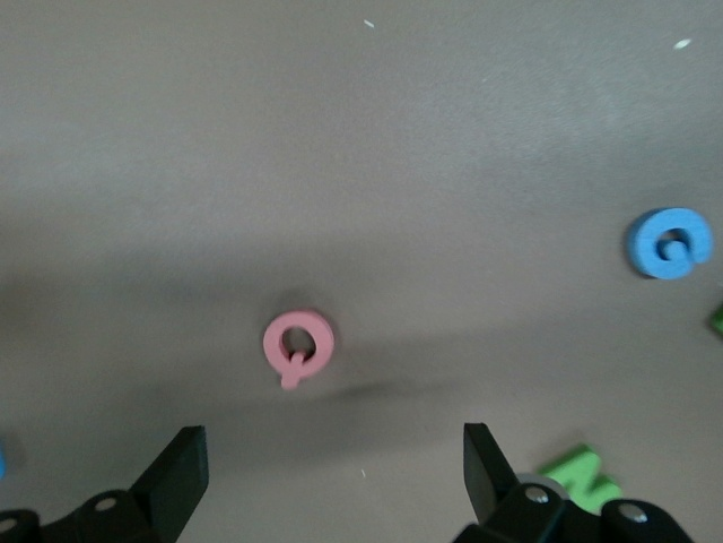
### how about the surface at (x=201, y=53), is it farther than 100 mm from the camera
Yes

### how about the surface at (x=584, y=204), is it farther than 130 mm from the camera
Yes

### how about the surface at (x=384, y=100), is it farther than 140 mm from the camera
Yes

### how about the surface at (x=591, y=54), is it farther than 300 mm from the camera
No

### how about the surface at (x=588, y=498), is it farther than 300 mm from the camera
No

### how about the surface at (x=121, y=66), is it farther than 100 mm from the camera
Yes

